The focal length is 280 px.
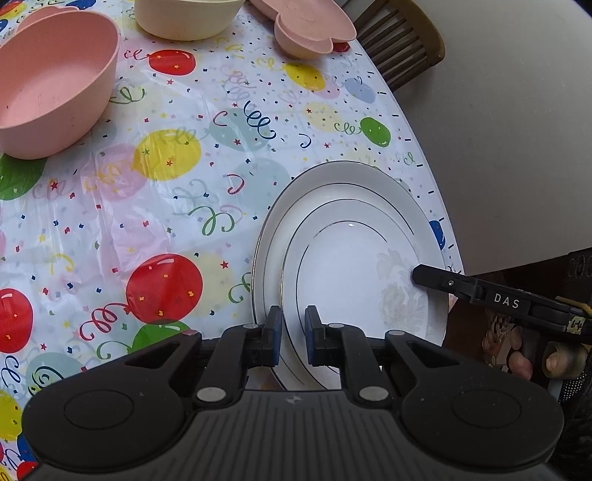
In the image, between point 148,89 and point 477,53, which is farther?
point 477,53

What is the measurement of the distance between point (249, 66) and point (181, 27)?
0.257 ft

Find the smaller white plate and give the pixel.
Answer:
(347, 273)

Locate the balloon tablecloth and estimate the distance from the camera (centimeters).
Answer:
(177, 207), 16.7 centimeters

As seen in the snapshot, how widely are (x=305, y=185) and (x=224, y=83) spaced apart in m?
0.122

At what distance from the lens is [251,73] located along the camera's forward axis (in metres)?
0.221

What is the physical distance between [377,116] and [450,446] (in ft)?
1.089

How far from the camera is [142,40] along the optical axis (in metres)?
0.169

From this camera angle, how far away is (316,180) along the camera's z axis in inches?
7.43

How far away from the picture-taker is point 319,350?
99mm

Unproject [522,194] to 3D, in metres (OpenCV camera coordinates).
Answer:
(0.749, -0.169, 0.662)

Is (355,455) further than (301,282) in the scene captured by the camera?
No

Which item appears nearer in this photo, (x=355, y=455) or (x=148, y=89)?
(x=355, y=455)

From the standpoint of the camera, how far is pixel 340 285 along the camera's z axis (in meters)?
0.195

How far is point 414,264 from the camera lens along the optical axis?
239 millimetres

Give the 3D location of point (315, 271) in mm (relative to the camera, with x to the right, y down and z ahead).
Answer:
(16, 17, 187)

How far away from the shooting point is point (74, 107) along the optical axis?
10.0 centimetres

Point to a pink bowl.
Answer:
[51, 85]

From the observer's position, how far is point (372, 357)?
7.7 cm

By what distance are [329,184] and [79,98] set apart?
0.573ft
